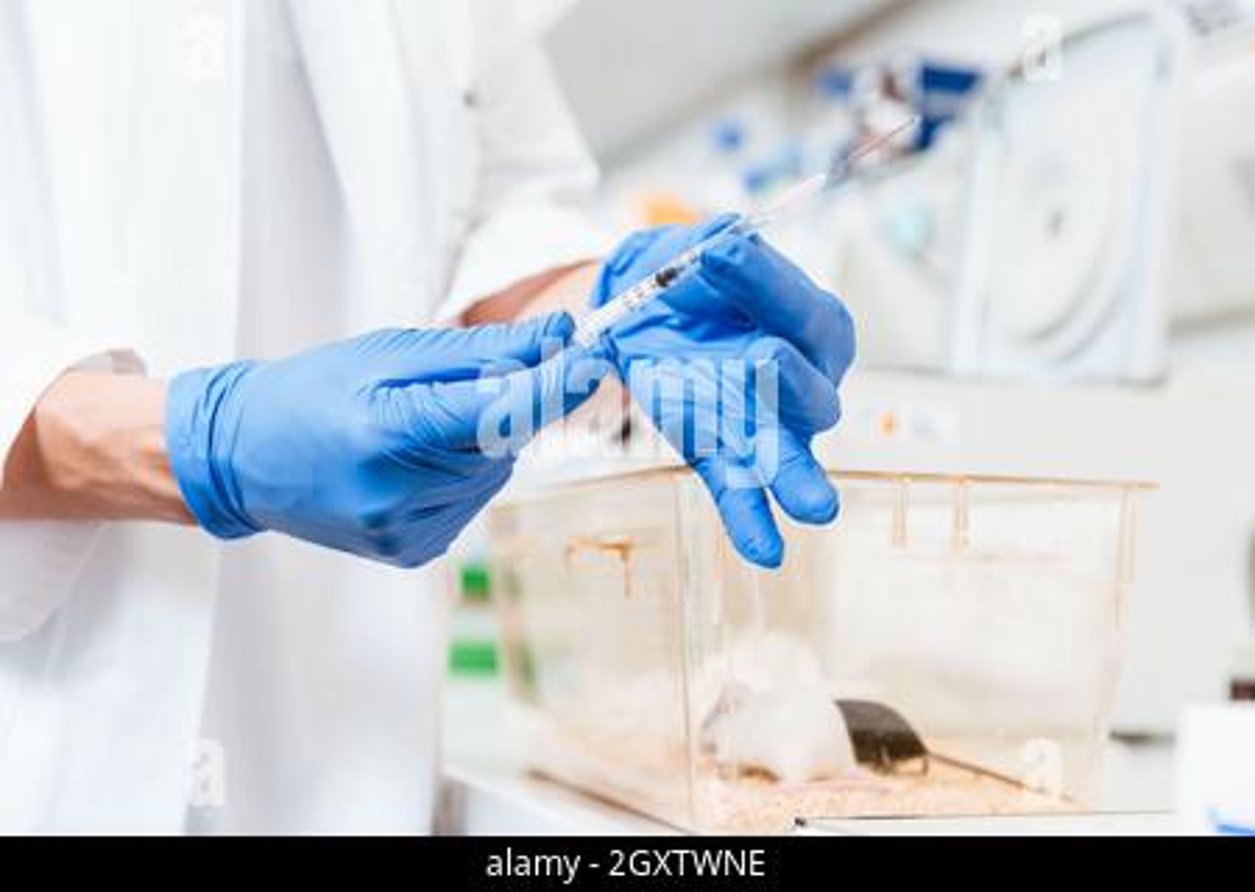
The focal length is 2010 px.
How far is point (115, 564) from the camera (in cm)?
105.8
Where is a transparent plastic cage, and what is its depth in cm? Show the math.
Location: (815, 650)
Edges: (508, 650), (1116, 645)
Size in the image = sqrt((1116 - 508)^2 + (650 - 645)^2) = 608 px
Actual size ≈ 30.1 cm
Distance = focal length * actual size / size in the image = 2010 * 30.1 / 608 = 99.5 cm
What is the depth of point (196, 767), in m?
1.07
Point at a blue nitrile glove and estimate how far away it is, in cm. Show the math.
Location: (372, 436)
Edges: (177, 475), (595, 386)
Size in the image = sqrt((595 - 177)^2 + (475 - 386)^2) = 427 px
Actual size ≈ 19.6 cm
Distance = focal length * actual size / size in the image = 2010 * 19.6 / 427 = 92.3 cm
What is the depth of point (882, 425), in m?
1.44
